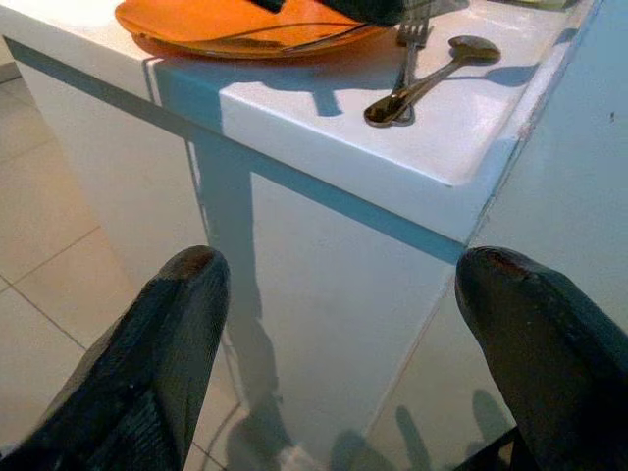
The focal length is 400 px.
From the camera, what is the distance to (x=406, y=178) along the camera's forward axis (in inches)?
8.79

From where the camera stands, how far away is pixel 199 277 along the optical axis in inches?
3.25

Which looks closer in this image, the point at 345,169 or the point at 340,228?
the point at 345,169

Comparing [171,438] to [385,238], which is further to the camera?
[385,238]

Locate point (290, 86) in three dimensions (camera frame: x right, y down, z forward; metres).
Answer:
(-0.015, -0.101, 0.279)

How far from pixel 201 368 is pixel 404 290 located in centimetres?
22.9

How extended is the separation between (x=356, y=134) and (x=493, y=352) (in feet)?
0.571

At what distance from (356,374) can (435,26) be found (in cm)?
34.3

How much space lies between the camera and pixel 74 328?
0.937 meters

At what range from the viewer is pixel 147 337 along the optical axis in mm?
63

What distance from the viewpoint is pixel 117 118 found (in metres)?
0.402

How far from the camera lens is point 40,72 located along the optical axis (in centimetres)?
44.8

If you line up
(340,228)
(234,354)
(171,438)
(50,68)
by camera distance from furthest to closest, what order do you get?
(234,354) → (50,68) → (340,228) → (171,438)

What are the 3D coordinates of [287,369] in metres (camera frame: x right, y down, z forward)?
(-0.035, 0.185, 0.528)

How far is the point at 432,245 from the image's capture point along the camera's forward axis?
24.8 cm

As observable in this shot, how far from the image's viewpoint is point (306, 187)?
0.955 ft

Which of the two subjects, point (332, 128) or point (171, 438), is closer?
point (171, 438)

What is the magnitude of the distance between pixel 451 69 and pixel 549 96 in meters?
0.147

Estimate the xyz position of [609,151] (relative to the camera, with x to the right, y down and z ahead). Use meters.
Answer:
(0.120, -0.032, 0.159)

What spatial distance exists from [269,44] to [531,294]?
278 mm

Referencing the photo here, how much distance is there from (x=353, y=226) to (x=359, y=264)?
3.7 cm

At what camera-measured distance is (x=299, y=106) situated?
261 millimetres

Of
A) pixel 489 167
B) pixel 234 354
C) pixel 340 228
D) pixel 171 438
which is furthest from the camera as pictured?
pixel 234 354
